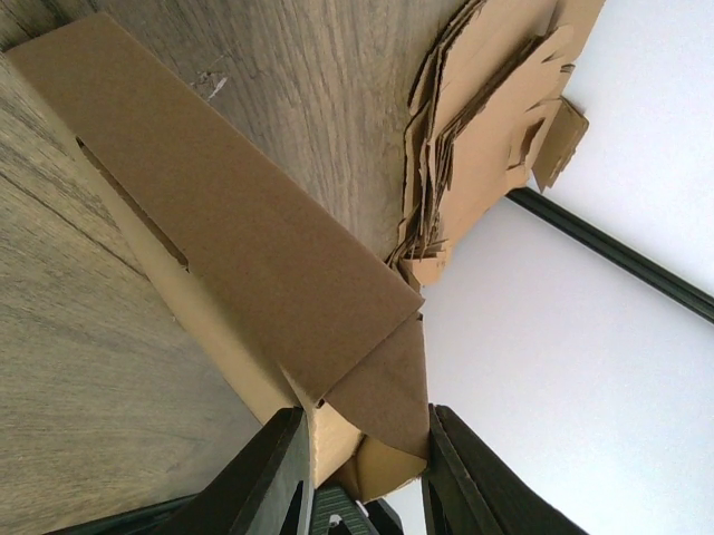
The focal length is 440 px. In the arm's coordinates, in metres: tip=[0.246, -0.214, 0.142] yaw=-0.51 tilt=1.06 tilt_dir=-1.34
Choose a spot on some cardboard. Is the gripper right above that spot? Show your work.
Cardboard: at (301, 317)
Spot straight below the gripper: (10, 128)
Offset right in the picture ≈ 0.008 m
Offset up in the picture ≈ 0.017 m (as if seen from straight overhead; perspective puts the point's pixel below the landing spot)
Picture right, in the arm's axes = (cos(yaw), sin(yaw)) = (cos(-0.51), sin(-0.51)) = (0.873, -0.488)
Picture up, in the arm's axes = (-sin(yaw), cos(yaw)) = (0.488, 0.873)
Move = offset right × picture right + offset up × picture up = 0.008 × (0.873, -0.488) + 0.017 × (0.488, 0.873) = (0.015, 0.011) m
Goal = tip + move = (0.246, -0.214) + (0.015, 0.011) = (0.261, -0.203) m
Distance to move = √(0.015² + 0.011²) = 0.019 m
Lined up (within 0.02 m)? 0.019 < 0.02, so yes
